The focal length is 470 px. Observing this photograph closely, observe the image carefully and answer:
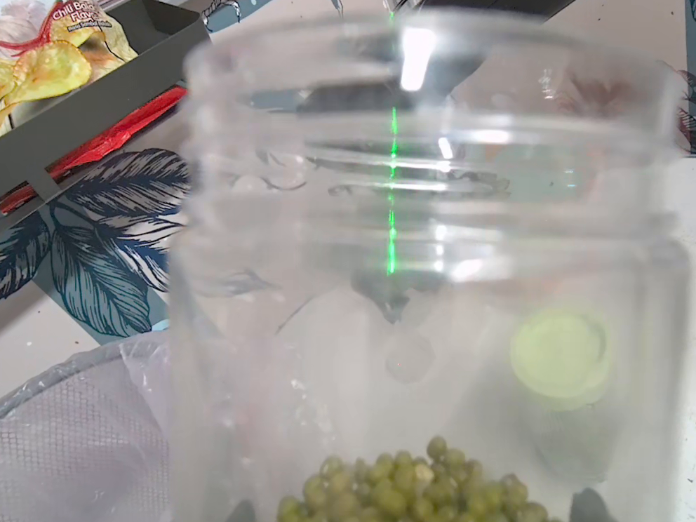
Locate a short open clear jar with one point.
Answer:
(424,250)

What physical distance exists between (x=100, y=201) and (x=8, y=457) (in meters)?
0.352

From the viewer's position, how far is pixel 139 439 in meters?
0.321

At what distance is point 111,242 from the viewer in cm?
61.5

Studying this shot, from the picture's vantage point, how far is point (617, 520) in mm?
319

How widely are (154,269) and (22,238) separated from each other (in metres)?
0.140

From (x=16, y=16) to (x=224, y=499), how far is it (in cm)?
45.8

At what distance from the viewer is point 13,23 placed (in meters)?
0.440

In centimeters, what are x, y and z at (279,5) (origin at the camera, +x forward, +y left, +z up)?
(69.2, 9.3, 34.5)

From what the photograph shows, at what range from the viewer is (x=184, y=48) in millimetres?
460

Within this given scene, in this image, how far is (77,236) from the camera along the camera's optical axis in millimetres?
592

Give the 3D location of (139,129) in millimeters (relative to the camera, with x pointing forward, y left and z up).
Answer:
(457, 186, 113)

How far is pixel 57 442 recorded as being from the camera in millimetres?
314

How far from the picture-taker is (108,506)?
337 millimetres
